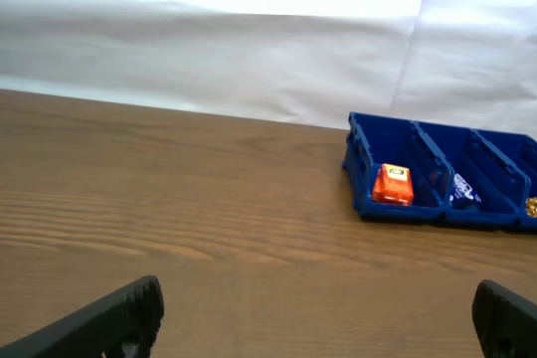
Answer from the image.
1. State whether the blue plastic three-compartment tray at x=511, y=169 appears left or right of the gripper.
right
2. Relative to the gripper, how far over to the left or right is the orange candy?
right 79 millimeters
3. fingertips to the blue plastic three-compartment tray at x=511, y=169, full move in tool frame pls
right 227 millimeters, then down 90 millimeters, then forward 302 millimeters
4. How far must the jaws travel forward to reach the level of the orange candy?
273 millimeters
